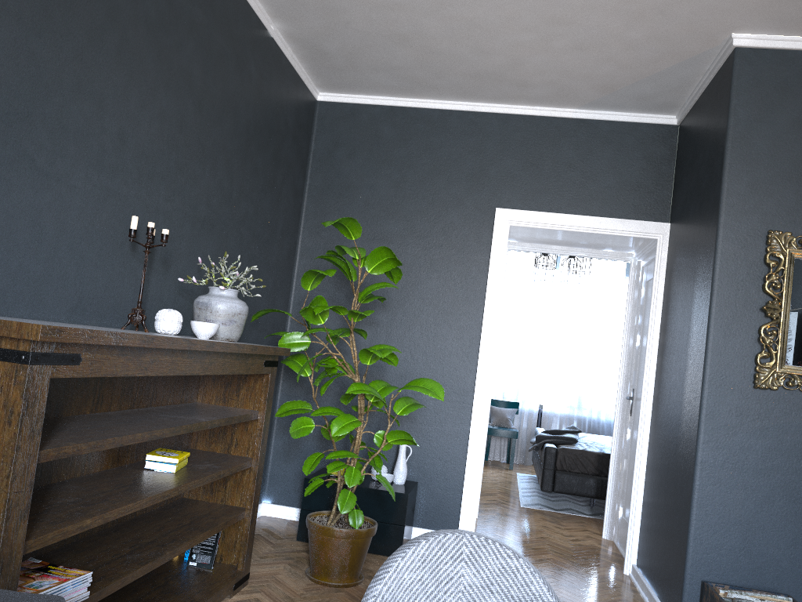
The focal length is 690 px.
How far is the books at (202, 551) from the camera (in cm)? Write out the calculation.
Opposite edges: (220, 532), (211, 570)
Actual size ~ 18.7 cm
Size in pixels = sqrt((220 - 211)**2 + (570 - 532)**2) = 39 px
Distance from the camera = focal length * actual size / size in pixels = 690 * 18.7 / 39 = 330.8 cm
